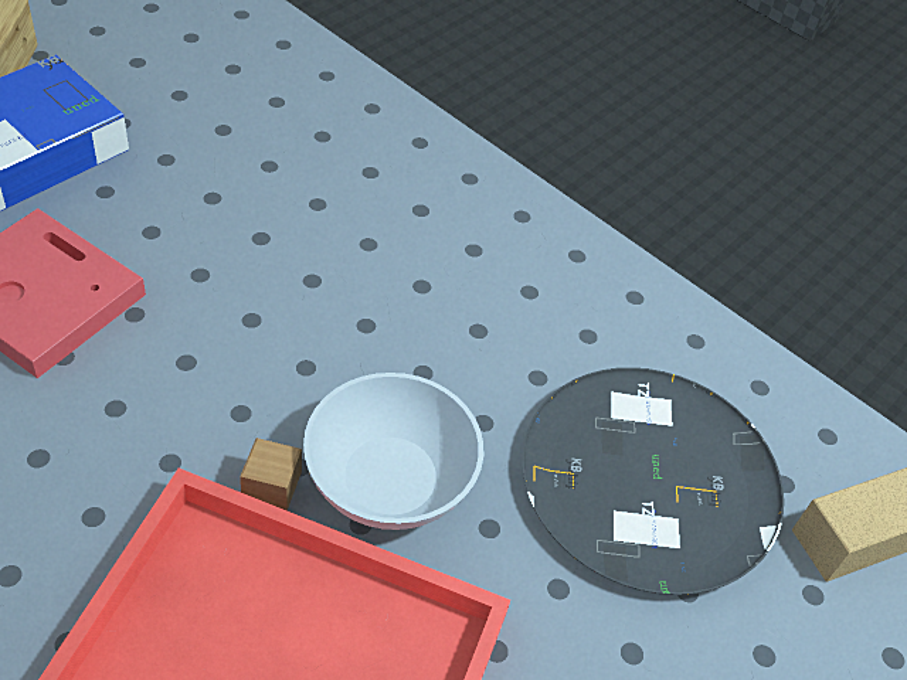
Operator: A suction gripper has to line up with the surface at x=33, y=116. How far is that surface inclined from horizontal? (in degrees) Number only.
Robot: 0
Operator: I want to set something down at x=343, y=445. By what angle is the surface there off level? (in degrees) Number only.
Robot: 41
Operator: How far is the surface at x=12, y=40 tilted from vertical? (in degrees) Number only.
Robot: 3
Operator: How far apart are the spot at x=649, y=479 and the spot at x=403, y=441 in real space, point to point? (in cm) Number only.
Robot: 15.1
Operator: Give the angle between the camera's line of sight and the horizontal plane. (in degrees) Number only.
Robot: 50
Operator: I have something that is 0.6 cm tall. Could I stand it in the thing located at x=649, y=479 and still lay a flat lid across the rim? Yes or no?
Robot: Yes
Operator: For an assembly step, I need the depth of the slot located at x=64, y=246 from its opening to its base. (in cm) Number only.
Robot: 1.4
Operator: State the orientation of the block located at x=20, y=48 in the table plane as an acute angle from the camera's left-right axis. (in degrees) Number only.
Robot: 86
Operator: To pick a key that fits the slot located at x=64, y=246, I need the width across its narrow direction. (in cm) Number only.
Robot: 0.8
